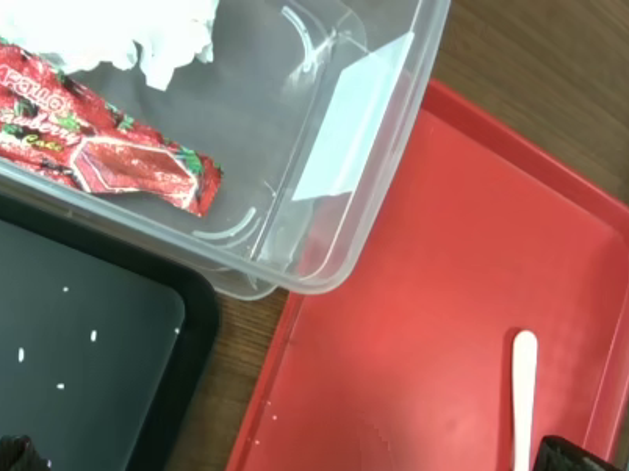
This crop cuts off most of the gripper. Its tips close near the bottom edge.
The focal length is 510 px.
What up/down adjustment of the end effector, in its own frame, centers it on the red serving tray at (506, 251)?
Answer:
down 6.8 cm
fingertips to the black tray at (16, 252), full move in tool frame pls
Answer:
left 13.3 cm, down 2.3 cm and forward 15.7 cm
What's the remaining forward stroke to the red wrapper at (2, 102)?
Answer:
approx. 17.6 cm
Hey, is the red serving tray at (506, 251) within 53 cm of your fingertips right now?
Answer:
yes
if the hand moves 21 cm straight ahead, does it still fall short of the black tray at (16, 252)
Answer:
no
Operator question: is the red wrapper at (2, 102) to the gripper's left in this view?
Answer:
yes
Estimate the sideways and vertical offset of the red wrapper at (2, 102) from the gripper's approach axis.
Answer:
left 13.4 cm and up 4.5 cm
